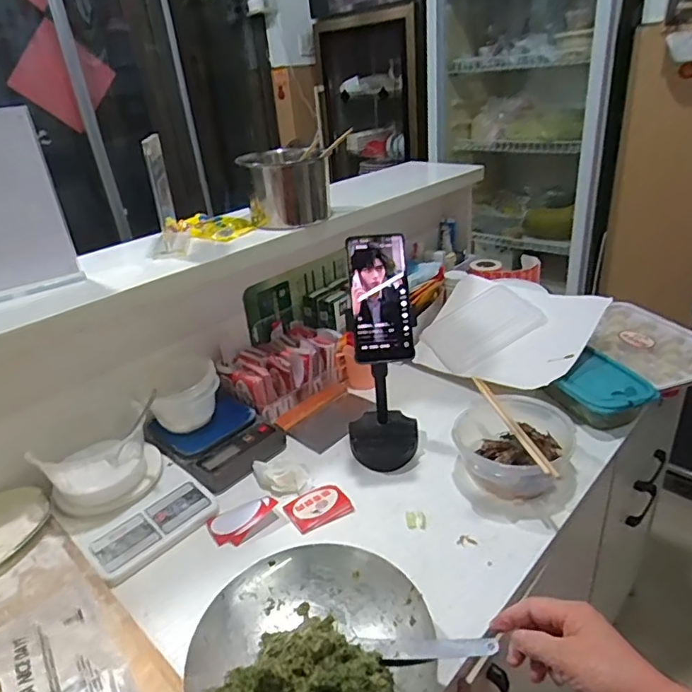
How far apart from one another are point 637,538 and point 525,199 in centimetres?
127.9

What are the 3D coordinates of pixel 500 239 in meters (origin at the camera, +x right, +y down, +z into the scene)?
(0.617, -0.425, 2.099)

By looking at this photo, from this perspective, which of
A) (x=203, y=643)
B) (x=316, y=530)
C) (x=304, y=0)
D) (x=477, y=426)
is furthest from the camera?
(x=304, y=0)

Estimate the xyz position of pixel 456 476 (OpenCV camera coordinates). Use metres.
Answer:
(0.151, 0.177, 0.718)

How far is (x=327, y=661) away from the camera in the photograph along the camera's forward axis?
0.450 meters

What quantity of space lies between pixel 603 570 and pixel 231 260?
1.326 m

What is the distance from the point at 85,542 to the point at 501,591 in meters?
0.491

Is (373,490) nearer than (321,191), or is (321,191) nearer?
(373,490)

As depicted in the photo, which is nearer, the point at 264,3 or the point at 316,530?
the point at 316,530

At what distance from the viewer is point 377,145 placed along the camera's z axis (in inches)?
94.10

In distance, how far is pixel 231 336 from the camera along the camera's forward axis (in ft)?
3.078

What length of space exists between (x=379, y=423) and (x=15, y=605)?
497 millimetres

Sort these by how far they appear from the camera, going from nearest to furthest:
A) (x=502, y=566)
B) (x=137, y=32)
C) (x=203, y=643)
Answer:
(x=203, y=643) → (x=502, y=566) → (x=137, y=32)

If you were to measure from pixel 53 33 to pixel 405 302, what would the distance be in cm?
203.1

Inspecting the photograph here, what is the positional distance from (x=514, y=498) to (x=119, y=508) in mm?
513

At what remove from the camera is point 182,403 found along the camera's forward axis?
2.599ft

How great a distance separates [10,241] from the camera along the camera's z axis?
66.0cm

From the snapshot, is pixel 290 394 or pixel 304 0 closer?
pixel 290 394

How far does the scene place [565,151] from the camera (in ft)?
5.866

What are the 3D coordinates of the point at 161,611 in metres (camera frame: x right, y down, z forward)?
(-0.203, 0.292, 0.580)

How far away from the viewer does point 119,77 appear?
2.167m

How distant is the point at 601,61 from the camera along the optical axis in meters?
1.490

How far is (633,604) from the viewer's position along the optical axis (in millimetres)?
1429
